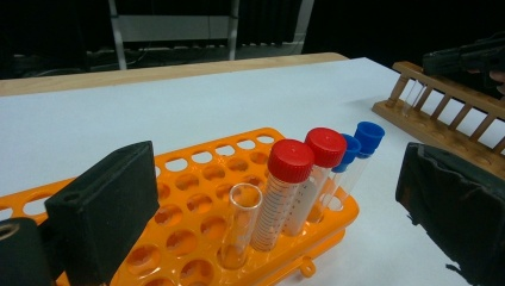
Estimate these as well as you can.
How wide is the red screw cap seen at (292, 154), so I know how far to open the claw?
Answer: 0.019 m
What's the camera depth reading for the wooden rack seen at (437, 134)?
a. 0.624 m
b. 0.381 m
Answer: b.
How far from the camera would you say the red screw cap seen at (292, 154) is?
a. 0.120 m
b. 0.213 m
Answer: a.
